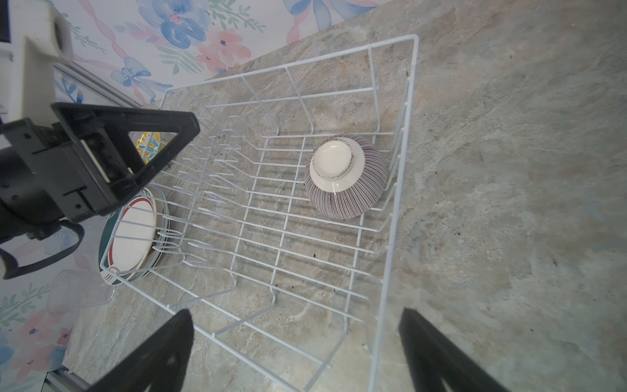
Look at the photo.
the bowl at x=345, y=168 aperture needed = 10.2 centimeters
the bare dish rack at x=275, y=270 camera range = 32.7 centimeters
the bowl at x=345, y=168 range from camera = 25.0 centimeters
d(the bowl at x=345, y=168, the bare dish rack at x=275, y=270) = 17.6 centimeters
